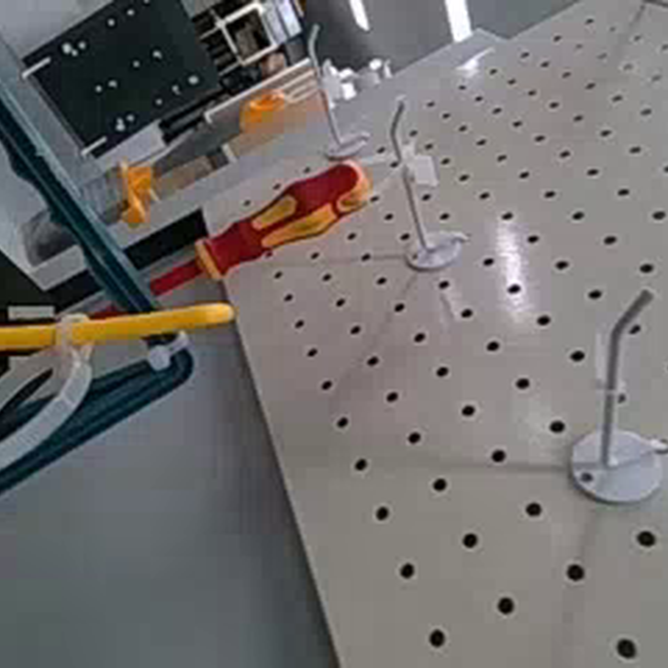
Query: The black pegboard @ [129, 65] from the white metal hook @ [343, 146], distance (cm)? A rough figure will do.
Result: Straight line: 425 cm.
